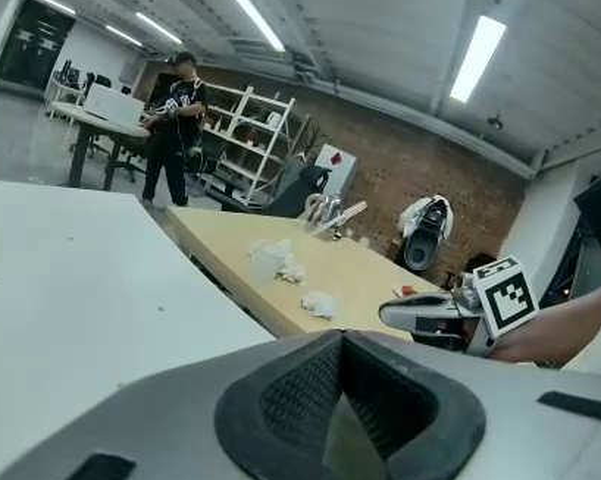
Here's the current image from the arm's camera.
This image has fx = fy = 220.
1. Point to the brick back wall.
420,168
